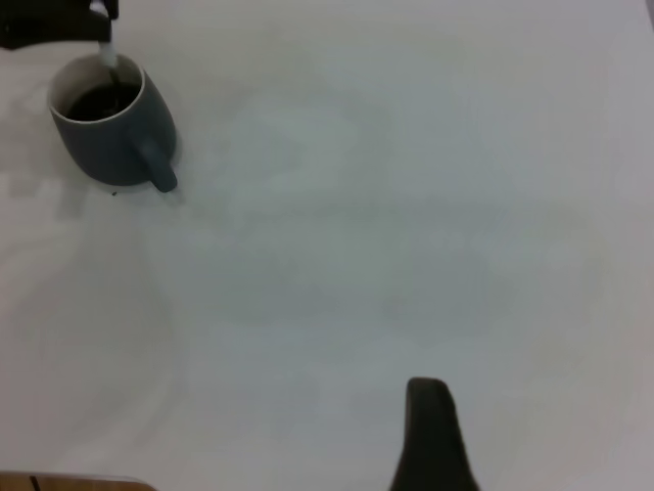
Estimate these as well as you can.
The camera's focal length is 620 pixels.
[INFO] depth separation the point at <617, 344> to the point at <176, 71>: 15.2 centimetres
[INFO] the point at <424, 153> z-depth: 60.8 centimetres
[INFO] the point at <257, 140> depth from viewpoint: 61.8 centimetres
